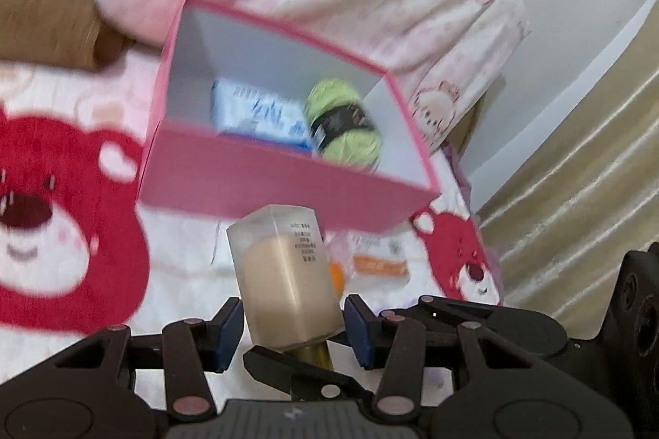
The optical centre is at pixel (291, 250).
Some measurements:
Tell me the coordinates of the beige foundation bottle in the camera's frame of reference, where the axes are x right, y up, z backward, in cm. (-0.3, -2.4, -15.1)
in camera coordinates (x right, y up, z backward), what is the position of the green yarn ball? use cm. (6.6, 10.2, -38.8)
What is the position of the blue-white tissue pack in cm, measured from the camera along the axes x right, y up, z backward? (-3.6, 12.4, -39.0)
